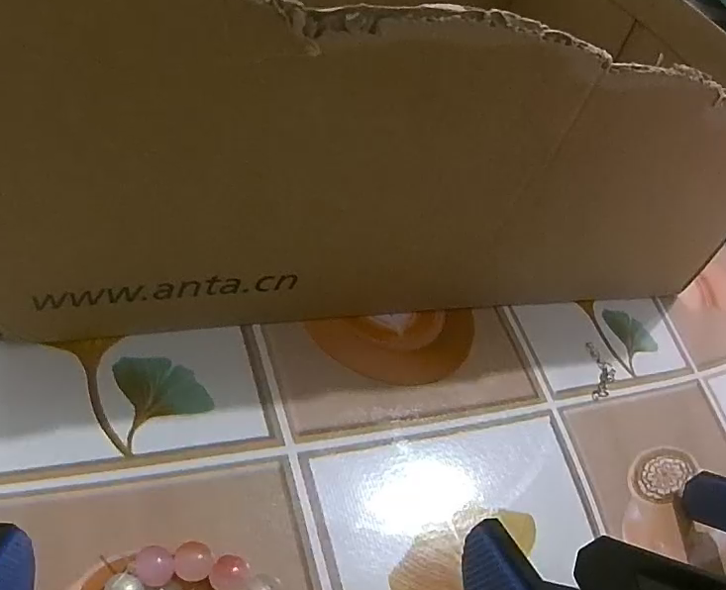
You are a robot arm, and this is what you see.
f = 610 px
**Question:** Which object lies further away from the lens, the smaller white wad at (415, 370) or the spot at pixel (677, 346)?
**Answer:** I don't see the smaller white wad anywhere in the frame.

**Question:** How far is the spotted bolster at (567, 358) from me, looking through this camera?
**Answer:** I'd need a view that shows the spotted bolster, and this one doesn't.

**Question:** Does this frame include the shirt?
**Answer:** no

